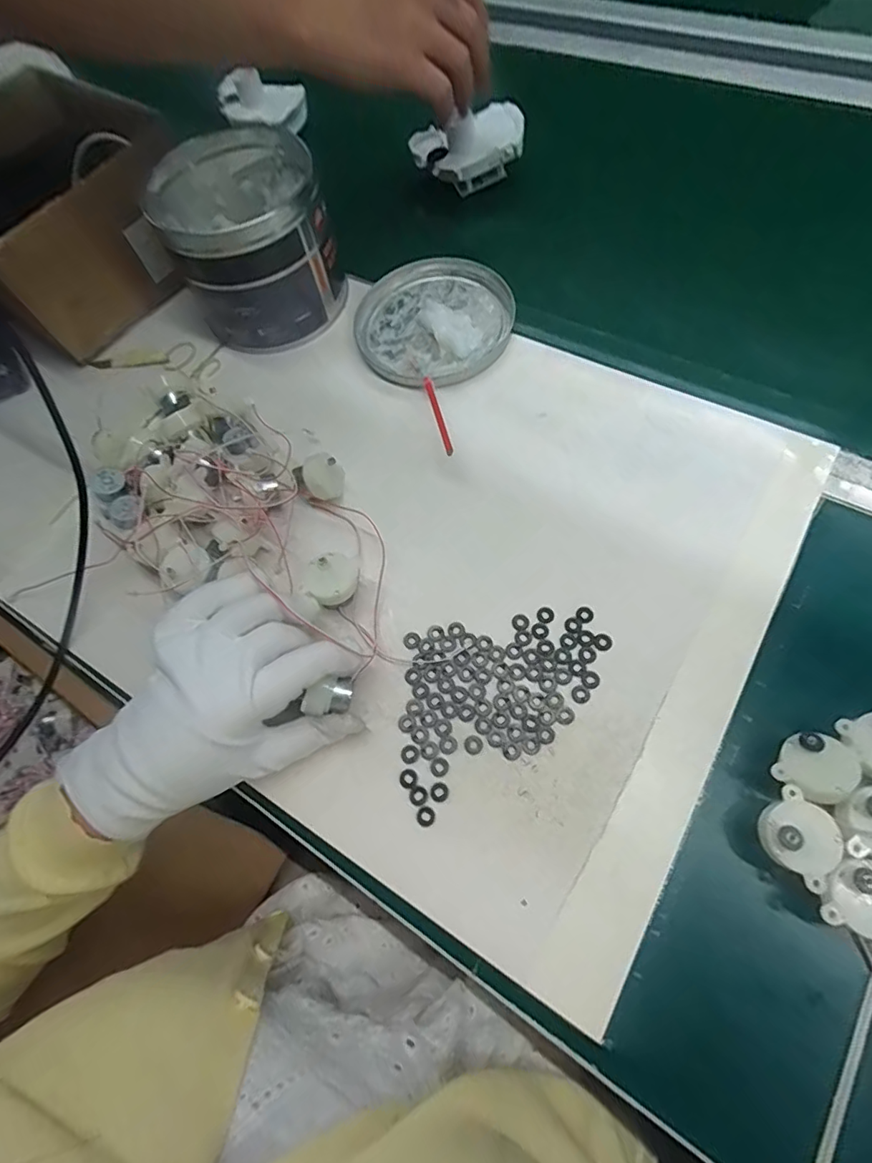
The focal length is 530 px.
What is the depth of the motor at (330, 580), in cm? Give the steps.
Endpoints: (302, 580), (359, 580)
Real size: about 3.7 cm
Size in pixels = 359 - 302 = 57 px
Distance from the camera = focal length * real size / size in pixels = 530 * 3.7 / 57 = 34.4 cm
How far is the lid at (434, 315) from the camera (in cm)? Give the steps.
Endpoints: (353, 323), (514, 323)
Real size: about 13.6 cm
Size in pixels = 514 - 353 = 161 px
Distance from the camera = focal length * real size / size in pixels = 530 * 13.6 / 161 = 44.8 cm
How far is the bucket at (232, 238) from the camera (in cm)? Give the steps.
Endpoints: (214, 132), (275, 351)
Real size: about 18.9 cm
Size in pixels = sqrt((275 - 214)^2 + (351 - 132)^2) = 227 px
Distance from the camera = focal length * real size / size in pixels = 530 * 18.9 / 227 = 44.1 cm
